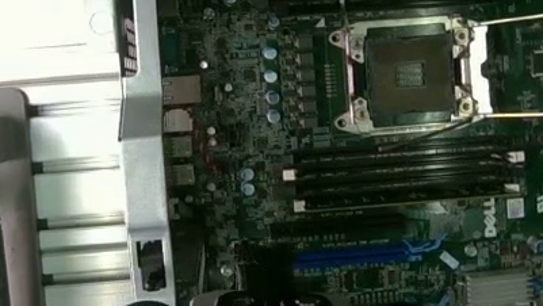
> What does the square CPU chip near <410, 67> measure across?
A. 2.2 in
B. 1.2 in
A. 2.2 in
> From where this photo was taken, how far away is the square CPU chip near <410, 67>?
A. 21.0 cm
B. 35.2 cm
B. 35.2 cm
